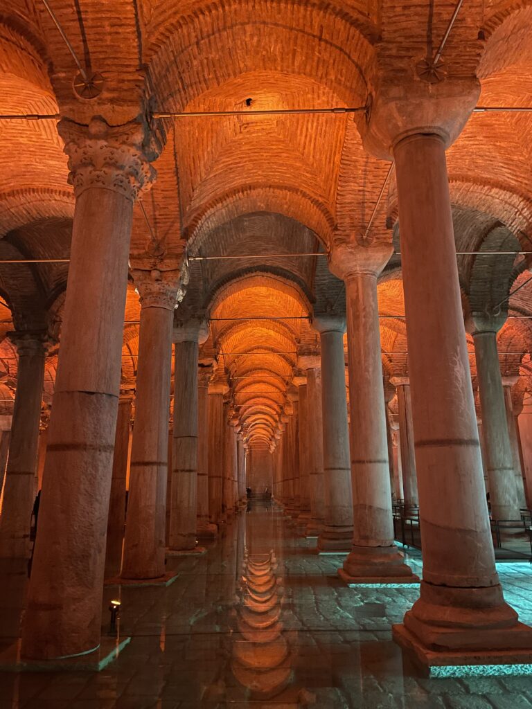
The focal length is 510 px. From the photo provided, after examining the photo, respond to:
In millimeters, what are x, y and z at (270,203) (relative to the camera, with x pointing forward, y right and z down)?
(9531, 84, -2840)

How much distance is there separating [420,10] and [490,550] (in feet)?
16.3

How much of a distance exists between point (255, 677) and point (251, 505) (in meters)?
29.7

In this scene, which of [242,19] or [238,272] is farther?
[238,272]

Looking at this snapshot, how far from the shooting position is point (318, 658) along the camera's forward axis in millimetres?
3758

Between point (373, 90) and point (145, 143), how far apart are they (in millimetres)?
2335

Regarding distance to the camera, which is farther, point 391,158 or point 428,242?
point 391,158

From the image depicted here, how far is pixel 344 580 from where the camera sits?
22.1 ft

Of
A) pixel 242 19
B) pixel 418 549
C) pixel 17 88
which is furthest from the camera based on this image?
pixel 418 549

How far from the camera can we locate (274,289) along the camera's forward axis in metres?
14.7

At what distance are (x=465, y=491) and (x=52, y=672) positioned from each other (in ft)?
10.6

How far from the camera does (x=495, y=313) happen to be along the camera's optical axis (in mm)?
11664

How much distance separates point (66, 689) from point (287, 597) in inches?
122

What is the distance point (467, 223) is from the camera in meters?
11.0

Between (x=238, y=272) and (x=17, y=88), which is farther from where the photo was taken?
(x=238, y=272)

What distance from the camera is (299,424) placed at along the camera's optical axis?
17.2m

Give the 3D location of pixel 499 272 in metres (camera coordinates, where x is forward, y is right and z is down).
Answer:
(11.65, 5.36, -1.88)

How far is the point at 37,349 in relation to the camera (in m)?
11.8

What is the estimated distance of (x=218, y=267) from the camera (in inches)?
468

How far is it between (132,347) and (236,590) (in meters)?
12.1

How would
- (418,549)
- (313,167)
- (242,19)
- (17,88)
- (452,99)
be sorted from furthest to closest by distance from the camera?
(418,549) → (313,167) → (17,88) → (242,19) → (452,99)

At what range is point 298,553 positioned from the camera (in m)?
9.53

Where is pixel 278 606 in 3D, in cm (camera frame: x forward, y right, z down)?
(545, 13, 271)
